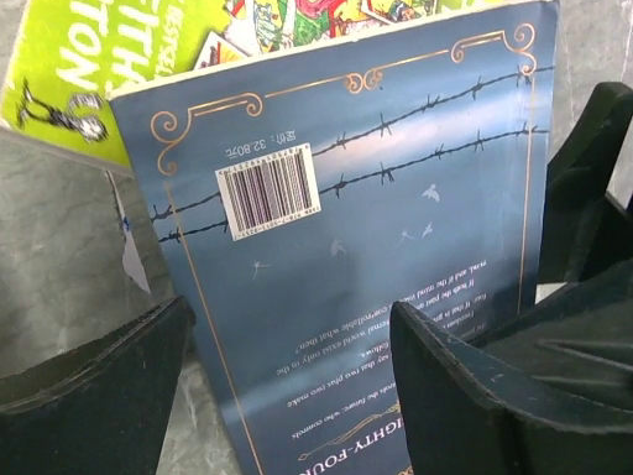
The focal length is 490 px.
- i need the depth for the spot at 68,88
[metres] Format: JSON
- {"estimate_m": 0.128}
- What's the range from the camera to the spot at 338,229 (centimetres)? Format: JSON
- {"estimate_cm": 16.6}
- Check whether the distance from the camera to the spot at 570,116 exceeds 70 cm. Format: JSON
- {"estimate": false}
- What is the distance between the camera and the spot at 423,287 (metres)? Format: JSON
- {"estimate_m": 0.193}
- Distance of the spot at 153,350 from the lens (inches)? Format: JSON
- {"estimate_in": 4.7}
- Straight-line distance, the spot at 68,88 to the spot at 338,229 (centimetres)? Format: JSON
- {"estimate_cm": 9.1}
